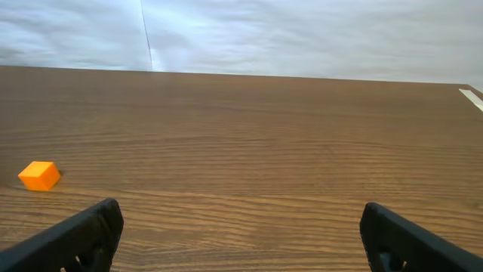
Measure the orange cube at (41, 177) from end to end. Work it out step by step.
True span ≈ 4.1 cm
Edges: (30, 163), (50, 188)
Span in the image = √((50 - 30)² + (188 - 163)²) = 32 px
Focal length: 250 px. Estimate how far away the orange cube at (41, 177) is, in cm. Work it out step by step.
Depth = focal length × true span / span in the image = 250 × 4.1 / 32 = 32.0 cm
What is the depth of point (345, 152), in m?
0.398
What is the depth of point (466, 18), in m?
0.540
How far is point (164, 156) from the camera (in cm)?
37.4
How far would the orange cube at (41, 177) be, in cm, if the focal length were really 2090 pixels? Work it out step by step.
Depth = focal length × true span / span in the image = 2090 × 4.1 / 32 = 267.8 cm
